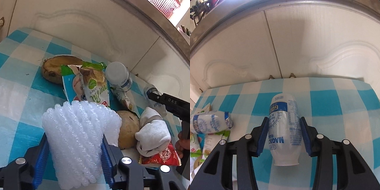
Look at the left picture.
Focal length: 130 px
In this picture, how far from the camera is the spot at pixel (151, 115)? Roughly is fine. Depth: 19 cm.
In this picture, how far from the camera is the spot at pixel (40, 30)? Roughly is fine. Depth: 30 cm.
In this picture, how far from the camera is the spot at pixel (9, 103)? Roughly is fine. Depth: 13 cm.
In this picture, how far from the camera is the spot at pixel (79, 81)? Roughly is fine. Depth: 18 cm.
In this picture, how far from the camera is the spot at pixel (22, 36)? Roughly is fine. Depth: 24 cm.
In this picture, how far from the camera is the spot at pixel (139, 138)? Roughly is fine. Depth: 16 cm.
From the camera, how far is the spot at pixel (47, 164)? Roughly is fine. 11 cm from the camera.
